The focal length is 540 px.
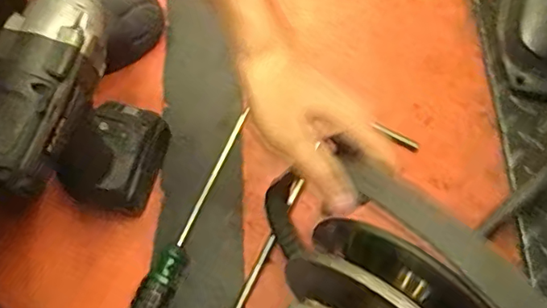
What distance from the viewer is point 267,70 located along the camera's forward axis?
0.34 metres

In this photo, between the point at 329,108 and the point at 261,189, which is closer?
the point at 329,108

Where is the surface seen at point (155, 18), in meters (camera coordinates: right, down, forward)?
(-0.144, -0.166, 0.638)

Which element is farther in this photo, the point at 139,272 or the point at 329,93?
the point at 139,272

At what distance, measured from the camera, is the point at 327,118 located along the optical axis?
343mm

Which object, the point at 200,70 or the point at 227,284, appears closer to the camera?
the point at 227,284

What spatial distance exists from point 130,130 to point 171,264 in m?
0.14

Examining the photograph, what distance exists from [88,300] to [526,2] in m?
0.58

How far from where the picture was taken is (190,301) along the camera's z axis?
0.56 metres

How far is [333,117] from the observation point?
342 millimetres

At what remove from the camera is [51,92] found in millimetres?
361

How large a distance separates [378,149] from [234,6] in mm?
131

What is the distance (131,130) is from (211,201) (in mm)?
125

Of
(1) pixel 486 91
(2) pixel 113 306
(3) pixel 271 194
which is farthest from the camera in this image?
(1) pixel 486 91

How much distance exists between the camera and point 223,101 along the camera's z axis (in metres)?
0.63

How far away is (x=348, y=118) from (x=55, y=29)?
0.21 metres

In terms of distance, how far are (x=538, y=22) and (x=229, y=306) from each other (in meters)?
0.45

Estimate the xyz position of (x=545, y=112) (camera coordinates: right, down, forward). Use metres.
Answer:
(0.307, -0.048, 0.617)

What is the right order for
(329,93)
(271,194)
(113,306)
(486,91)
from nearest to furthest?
(329,93), (271,194), (113,306), (486,91)

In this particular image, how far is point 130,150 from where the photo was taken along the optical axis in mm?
526

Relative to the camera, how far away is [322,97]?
1.120 feet

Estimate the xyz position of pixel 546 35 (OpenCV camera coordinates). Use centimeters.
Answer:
(29.6, -12.9, 58.7)

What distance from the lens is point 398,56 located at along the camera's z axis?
0.65 metres
